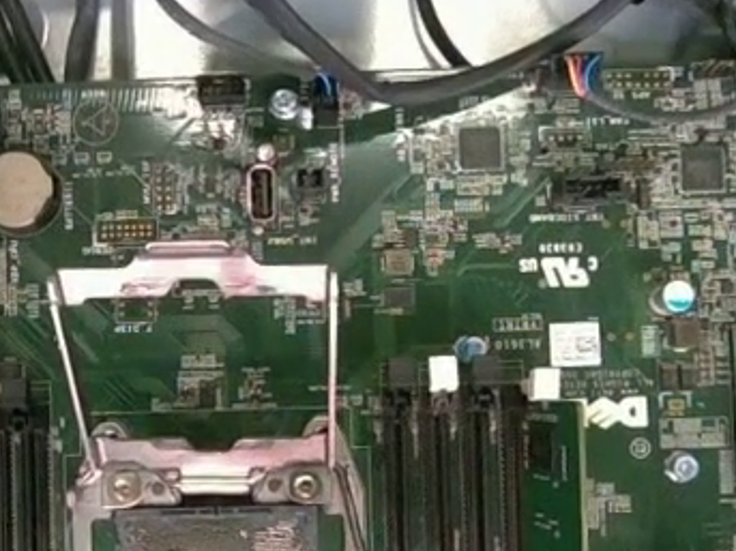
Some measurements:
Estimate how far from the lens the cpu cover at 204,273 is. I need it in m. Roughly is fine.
0.22 m
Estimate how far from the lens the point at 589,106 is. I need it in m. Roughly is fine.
0.24 m
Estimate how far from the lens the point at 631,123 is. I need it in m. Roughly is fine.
0.24 m
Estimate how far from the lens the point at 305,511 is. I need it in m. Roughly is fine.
0.21 m
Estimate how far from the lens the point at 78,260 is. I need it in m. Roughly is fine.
0.22 m
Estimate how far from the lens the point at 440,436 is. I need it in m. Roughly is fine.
0.22 m
